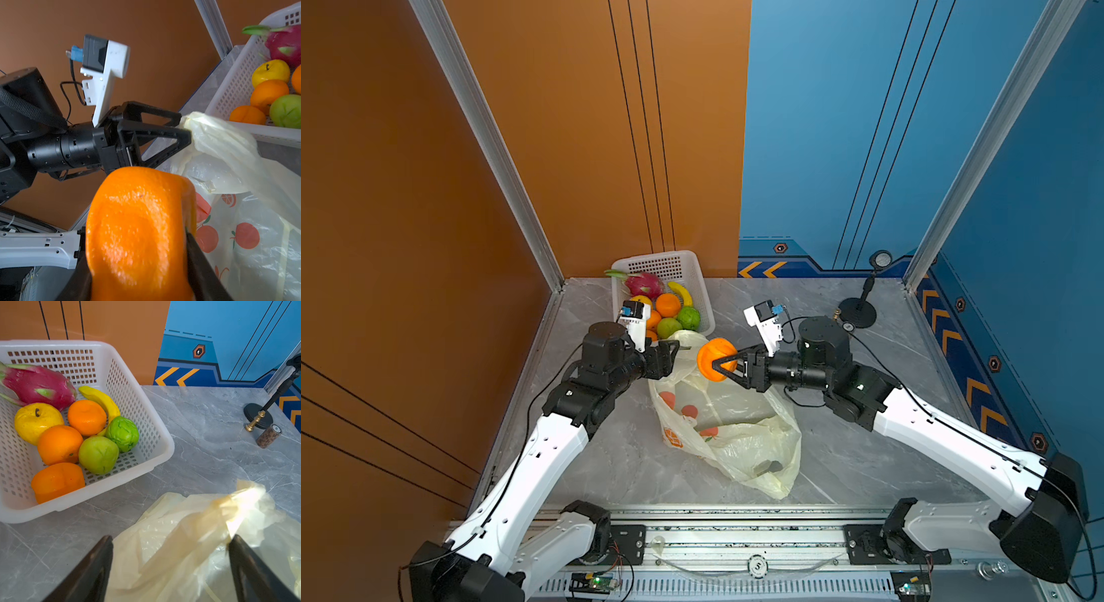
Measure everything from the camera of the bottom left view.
Operator: to get to the dragon fruit at (38, 383), which way does the gripper go and how far on each axis
Report lengths in millimeters. A rough figure will do.
Robot: left: 257 mm / up: 46 mm / forward: 281 mm
Operator: Left or right: which way must the jaws travel to line up with the banana at (101, 400)?
Robot: left
Operator: How far is the banana at (101, 400) in front of your fingers, counting only the direction they point (millimeters)? A rough figure will do.
Robot: about 359 mm
